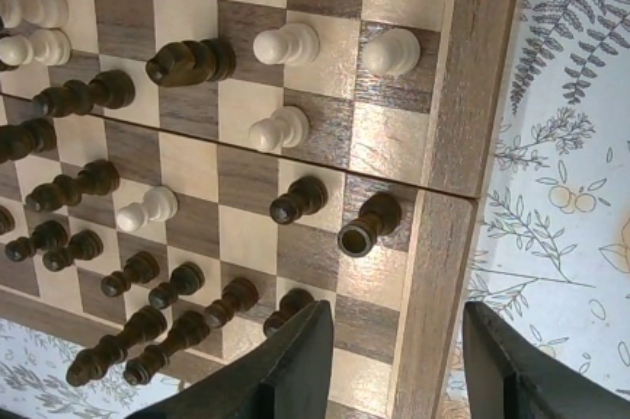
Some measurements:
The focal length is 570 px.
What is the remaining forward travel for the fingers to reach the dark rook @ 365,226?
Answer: 5.9 centimeters
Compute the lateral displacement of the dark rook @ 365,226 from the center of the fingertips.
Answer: left by 1.1 centimeters
